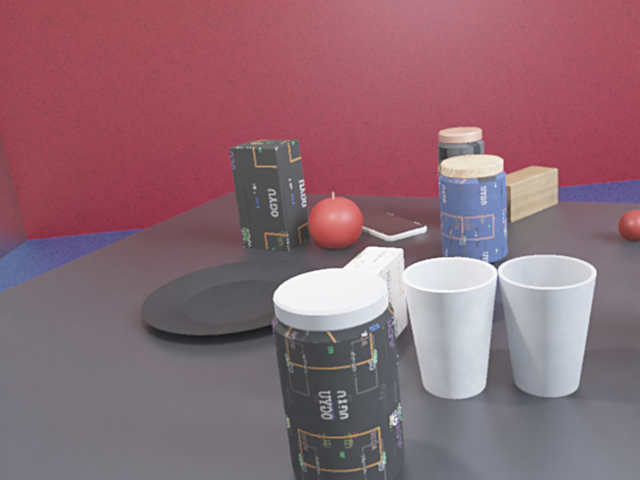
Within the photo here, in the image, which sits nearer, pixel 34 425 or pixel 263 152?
pixel 34 425

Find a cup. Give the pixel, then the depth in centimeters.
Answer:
[451,323], 54.0 centimeters

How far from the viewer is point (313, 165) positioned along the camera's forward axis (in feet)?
13.379

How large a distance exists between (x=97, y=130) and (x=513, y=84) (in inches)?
100.71

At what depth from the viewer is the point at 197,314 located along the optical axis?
0.800m

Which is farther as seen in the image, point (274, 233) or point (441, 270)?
point (274, 233)

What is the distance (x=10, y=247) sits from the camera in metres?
4.016

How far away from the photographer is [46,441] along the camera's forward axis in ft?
1.887

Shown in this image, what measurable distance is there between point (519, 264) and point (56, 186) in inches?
158.22

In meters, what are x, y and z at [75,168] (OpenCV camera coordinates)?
(-1.541, -0.451, 4.095)

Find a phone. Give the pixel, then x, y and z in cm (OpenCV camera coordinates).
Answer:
(389, 226), at (11.2, -2.2, 104.8)

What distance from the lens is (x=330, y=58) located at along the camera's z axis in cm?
387.8

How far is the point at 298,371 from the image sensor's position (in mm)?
439

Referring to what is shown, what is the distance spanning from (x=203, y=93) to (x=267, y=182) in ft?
10.277

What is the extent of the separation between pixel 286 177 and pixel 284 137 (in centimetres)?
308.9

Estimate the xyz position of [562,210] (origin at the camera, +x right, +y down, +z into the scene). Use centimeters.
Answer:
(39.6, -4.8, 106.0)

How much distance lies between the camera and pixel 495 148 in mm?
4036

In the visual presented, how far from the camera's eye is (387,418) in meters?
0.455

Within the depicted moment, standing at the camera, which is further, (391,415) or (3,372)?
(3,372)
